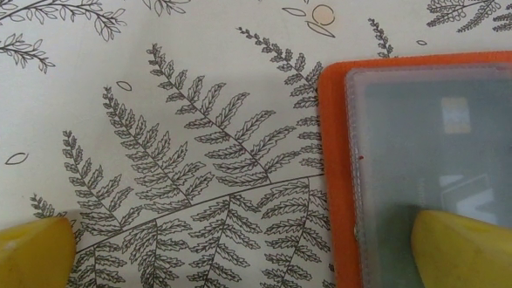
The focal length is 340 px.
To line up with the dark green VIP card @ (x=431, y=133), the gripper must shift right.
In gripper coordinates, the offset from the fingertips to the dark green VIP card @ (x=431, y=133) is 5.5 cm to the right, 2.2 cm up and 1.7 cm forward.
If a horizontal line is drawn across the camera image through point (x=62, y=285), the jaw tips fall above it.
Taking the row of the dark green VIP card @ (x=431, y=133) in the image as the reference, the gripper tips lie below it.
